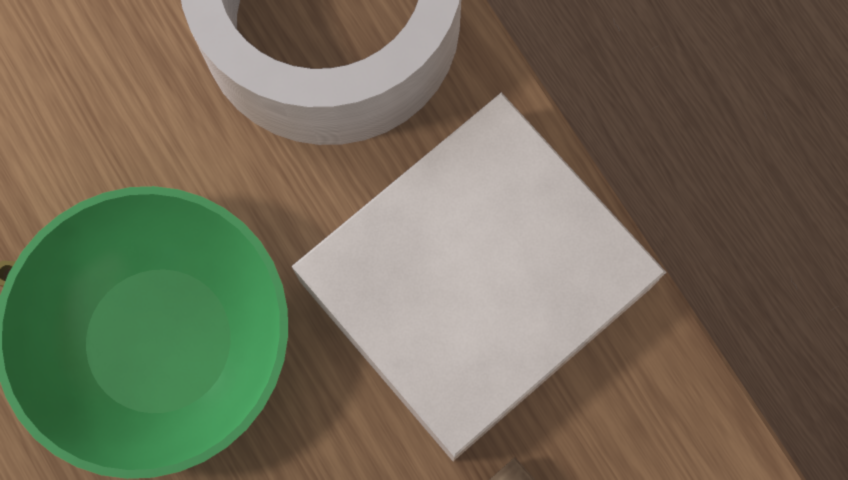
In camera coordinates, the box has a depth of 0.468 metres.
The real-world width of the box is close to 0.102 metres.
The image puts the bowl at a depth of 0.494 metres.
